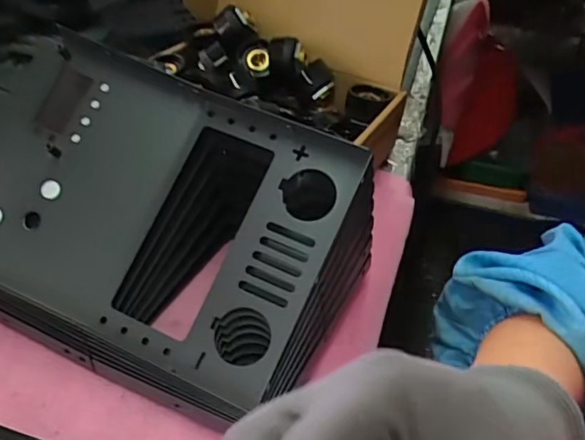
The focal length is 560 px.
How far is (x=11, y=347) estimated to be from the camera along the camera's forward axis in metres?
0.33

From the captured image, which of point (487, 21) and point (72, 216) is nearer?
point (72, 216)

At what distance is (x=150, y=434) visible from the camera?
0.29 m

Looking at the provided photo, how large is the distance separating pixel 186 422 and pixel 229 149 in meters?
0.16

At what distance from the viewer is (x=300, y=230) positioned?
31.0 cm

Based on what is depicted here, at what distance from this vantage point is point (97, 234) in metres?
0.33

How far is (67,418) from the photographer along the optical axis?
29.2cm

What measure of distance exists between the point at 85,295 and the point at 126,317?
2.9 cm

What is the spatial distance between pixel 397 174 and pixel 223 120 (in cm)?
20.9

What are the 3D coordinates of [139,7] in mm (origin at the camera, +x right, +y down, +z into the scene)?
(-158, -220, 590)

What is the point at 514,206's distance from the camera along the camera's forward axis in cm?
154.1

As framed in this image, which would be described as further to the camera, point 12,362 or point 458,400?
point 12,362

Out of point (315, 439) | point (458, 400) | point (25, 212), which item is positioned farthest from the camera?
point (25, 212)

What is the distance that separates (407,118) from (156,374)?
14.82 inches

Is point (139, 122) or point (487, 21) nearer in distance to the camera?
point (139, 122)

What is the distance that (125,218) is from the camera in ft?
1.09

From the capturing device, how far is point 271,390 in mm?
279

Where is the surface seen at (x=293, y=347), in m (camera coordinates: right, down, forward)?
(0.001, 0.067, 0.293)

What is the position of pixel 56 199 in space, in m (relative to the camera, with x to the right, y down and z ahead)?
(-0.139, -0.012, 0.332)

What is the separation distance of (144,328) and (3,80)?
0.37 meters

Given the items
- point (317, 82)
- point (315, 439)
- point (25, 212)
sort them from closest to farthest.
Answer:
1. point (315, 439)
2. point (25, 212)
3. point (317, 82)

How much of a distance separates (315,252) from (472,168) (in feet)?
4.20

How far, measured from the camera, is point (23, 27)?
67.3 centimetres
